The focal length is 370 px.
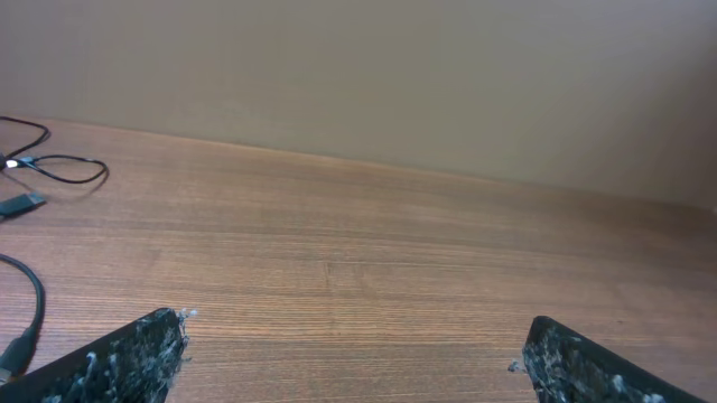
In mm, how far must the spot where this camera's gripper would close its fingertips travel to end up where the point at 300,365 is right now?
210

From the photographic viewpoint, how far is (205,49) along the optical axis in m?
0.521

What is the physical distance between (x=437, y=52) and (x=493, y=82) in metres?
0.117

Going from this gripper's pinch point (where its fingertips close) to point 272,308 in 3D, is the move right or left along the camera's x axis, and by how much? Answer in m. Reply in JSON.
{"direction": "left", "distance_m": 0.076}

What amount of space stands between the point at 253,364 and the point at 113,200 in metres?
0.264

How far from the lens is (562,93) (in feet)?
2.116

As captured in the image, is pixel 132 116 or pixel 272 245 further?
pixel 132 116

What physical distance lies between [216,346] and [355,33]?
461 millimetres

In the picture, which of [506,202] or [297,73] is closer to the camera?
[297,73]

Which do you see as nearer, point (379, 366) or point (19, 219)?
point (379, 366)

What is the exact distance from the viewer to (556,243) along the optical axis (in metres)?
0.541

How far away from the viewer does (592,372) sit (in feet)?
0.231

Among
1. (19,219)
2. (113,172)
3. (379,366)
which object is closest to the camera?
(379,366)

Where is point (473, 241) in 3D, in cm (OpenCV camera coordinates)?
(15.6, 5.3, 49.5)

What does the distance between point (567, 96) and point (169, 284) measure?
0.687 m

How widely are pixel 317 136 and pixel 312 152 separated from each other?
0.032m

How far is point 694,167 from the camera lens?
78.3 cm

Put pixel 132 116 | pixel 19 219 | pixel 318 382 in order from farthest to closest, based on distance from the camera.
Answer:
pixel 132 116 > pixel 19 219 > pixel 318 382

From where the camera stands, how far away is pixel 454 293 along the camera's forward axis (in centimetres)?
39.1

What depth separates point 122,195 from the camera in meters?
0.413

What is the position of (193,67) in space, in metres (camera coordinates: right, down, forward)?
(-0.244, -0.198, 0.530)

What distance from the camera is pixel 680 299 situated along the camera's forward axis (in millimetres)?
482

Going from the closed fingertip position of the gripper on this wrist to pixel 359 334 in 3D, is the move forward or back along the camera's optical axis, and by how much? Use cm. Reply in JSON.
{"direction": "forward", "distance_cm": 22.2}

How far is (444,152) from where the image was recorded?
670mm

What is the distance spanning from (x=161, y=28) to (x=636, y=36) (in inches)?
29.69

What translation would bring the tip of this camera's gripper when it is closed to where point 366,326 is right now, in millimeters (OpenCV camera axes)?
(8, 78, 232)

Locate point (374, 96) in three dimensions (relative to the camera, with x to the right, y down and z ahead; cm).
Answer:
(2.6, -17.4, 59.6)
